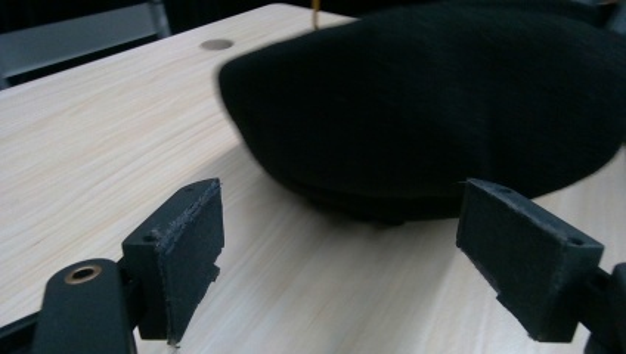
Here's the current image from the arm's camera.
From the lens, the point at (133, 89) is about 37.8 centimetres away.
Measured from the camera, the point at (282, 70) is 15.7 centimetres away.
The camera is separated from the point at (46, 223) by 22.7 centimetres.
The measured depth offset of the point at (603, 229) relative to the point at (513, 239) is 16.5 centimetres.
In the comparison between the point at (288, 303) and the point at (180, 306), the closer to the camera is the point at (180, 306).
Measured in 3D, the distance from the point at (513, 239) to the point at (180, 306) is 7.9 centimetres.
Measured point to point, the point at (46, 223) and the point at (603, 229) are 41.1 centimetres apart.
